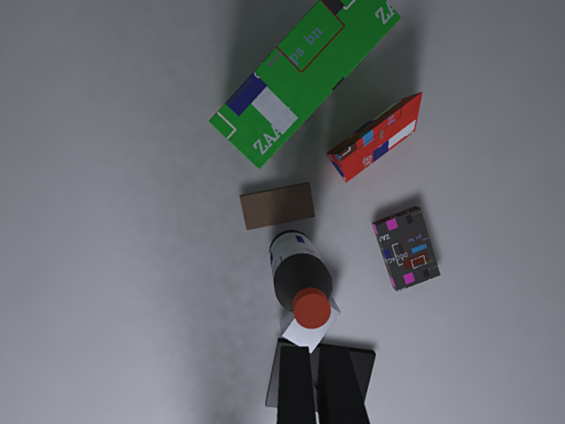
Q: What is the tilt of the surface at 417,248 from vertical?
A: 90°.
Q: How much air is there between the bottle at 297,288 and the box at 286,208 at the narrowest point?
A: 1.2 cm.
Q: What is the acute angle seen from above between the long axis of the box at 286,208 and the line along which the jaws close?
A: 11°.
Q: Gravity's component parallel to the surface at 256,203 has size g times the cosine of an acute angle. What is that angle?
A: 90°.
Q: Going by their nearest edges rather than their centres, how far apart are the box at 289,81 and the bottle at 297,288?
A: 8.9 cm.
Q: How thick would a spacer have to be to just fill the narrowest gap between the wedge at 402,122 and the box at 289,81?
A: 5.1 cm.
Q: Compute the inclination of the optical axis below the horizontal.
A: 79°.
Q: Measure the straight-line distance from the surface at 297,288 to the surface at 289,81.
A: 17.7 cm.
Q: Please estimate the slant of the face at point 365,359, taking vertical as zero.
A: 90°.
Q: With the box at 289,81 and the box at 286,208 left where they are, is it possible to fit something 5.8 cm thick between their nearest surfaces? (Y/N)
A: N.
